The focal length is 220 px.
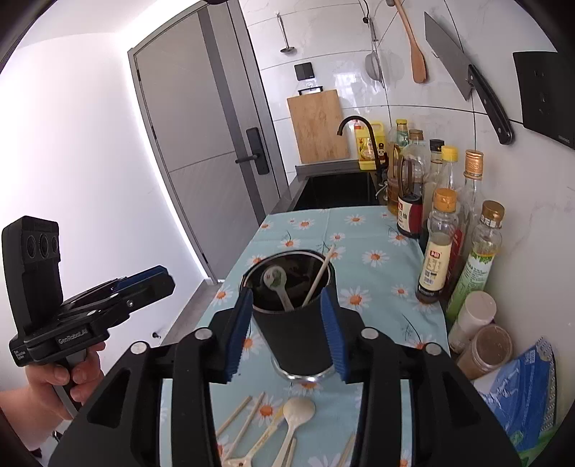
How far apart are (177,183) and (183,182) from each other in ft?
0.184

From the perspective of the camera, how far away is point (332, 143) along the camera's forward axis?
1.020m

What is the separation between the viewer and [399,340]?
11.24 inches

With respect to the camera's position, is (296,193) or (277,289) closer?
(277,289)

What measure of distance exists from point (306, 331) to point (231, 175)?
1.256m

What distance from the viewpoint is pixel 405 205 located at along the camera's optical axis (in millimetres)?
462

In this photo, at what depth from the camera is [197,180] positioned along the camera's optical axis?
1.390 m

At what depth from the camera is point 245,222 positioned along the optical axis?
4.877ft

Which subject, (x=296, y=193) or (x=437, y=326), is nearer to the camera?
(x=437, y=326)

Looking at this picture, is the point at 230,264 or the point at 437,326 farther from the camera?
the point at 230,264

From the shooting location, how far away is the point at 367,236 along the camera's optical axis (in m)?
0.542

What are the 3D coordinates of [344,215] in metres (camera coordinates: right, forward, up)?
(0.183, 0.663, 0.072)

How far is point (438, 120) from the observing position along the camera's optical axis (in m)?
0.356

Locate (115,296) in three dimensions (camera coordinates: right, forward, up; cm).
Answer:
(-11.7, 11.5, -4.0)

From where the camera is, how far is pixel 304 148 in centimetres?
107.2

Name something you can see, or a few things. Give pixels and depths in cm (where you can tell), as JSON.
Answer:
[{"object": "daisy tablecloth", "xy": [363, 251], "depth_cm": 49.5}, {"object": "white spoon", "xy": [278, 283], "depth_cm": 28.6}, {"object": "black utensil cup", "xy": [293, 323], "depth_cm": 20.1}, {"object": "wooden chopstick", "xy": [318, 276], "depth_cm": 24.6}, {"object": "blue packet", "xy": [520, 395]}, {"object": "sink", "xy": [337, 190], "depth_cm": 107.7}]

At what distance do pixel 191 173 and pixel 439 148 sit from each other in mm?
1435

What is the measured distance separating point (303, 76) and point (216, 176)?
820 mm
